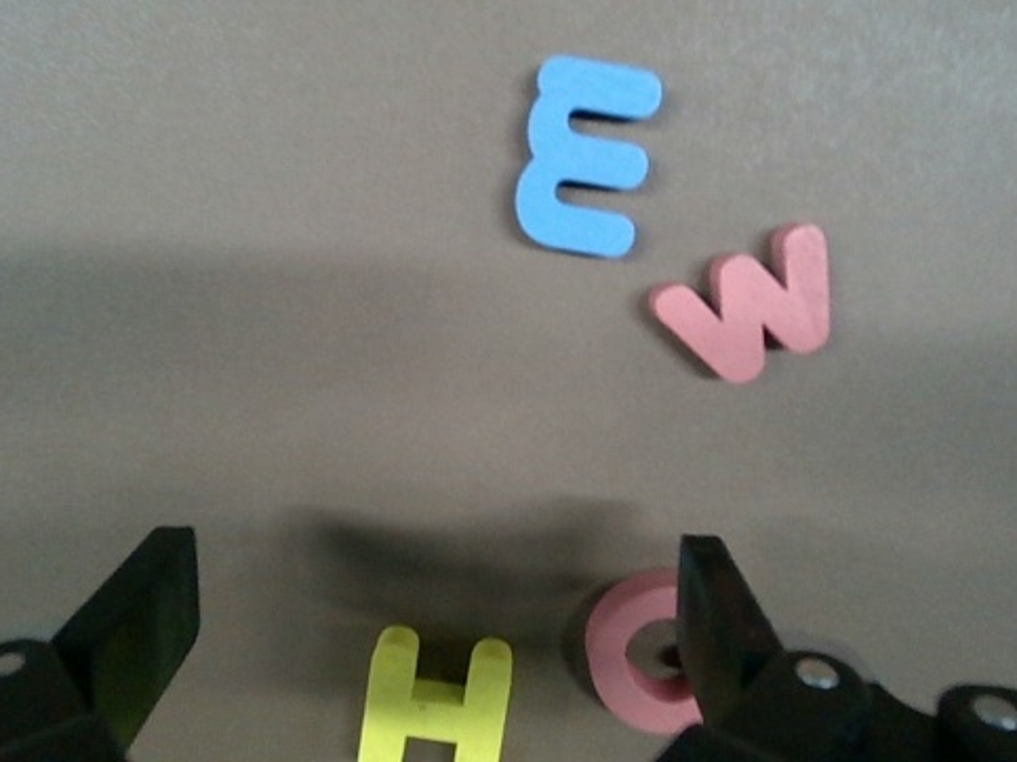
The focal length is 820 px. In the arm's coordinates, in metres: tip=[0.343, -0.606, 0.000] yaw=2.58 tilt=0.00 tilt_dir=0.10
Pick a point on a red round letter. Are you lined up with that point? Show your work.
Red round letter: pixel (617, 647)
Going straight down, the gripper lands at: (442, 554)
Error right in the picture ≈ 0.036 m
Error up in the picture ≈ -0.018 m
Picture right, in the arm's axes = (cos(yaw), sin(yaw)) = (cos(2.58), sin(2.58)) = (-0.846, 0.533)
Picture up, in the arm's axes = (-sin(yaw), cos(yaw)) = (-0.533, -0.846)
Move = error right × picture right + error up × picture up = 0.036 × (-0.846, 0.533) + (-0.018) × (-0.533, -0.846) = (-0.021, 0.034) m
New position = tip + move = (0.343, -0.606) + (-0.021, 0.034) = (0.322, -0.572) m
Distance to move = √((-0.021)² + 0.034²) = 0.040 m
Lined up (within 0.02 m)? 0.040 ≥ 0.02, so no
